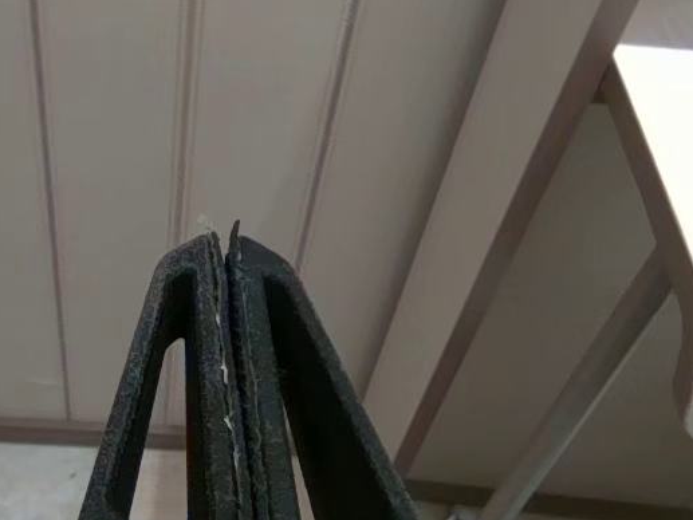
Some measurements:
| the surface at (426, 229) rearward offset from the surface at (514, 197) (m) | 0.26 |
| far object the surface at (58, 118) vs the surface at (42, 515) | surface at (42, 515) |
| direct distance the surface at (58, 118)–the surface at (426, 229) (m) | 0.34 |
| estimated depth of the surface at (432, 130) (m) | 0.76 |
| distance from camera to the surface at (479, 34) (m) | 0.70 |
| camera-to-surface at (627, 319) distance (m) | 0.48 |
